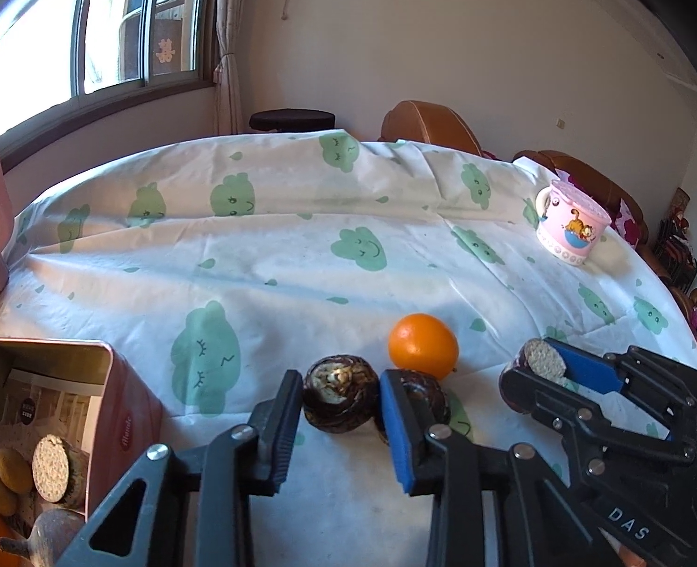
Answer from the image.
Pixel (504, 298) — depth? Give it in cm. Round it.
The camera is 21 cm from pixel (504, 298).

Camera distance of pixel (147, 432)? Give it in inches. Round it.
Roughly 4 in from the viewpoint.

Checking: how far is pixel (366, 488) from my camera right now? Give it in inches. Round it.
Estimated at 4 in.

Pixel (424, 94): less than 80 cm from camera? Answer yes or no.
No

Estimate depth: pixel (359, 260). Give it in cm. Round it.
It's 22 cm away.

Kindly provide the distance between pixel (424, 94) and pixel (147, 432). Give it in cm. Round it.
About 249 cm.

